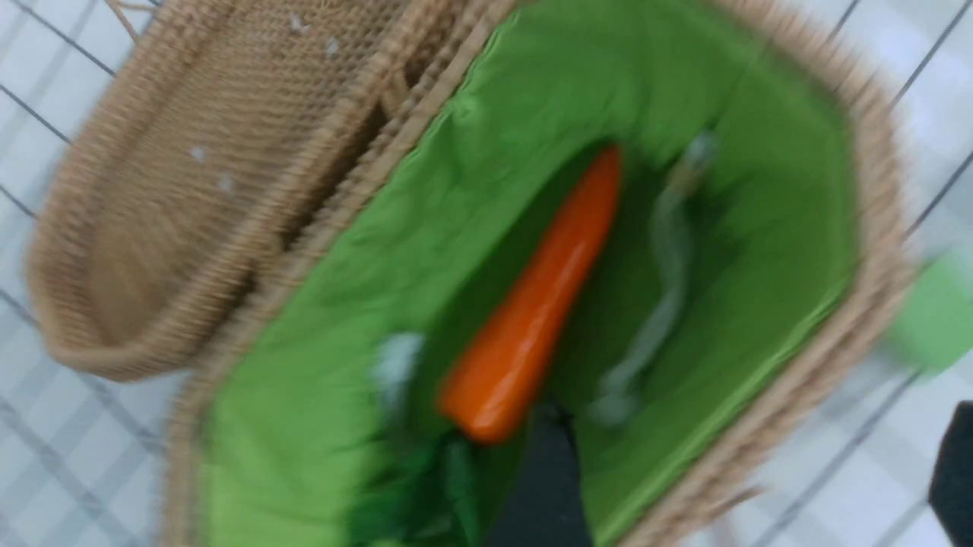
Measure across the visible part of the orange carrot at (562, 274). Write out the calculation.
Physical span ≈ 13.3 cm
Edge pixels: (464, 432), (619, 184)
Span in the image = √((619 − 464)² + (432 − 184)²) = 292 px
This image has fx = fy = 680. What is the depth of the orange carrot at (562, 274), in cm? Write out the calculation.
Distance = focal length × physical span ÷ span in the image = 680 × 13.3 ÷ 292 = 31.0 cm
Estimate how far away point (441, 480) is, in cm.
32.5
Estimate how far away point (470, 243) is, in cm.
32.0
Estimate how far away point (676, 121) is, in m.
0.278
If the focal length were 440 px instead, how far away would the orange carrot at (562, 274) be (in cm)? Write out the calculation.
Distance = focal length × physical span ÷ span in the image = 440 × 13.3 ÷ 292 = 20.0 cm
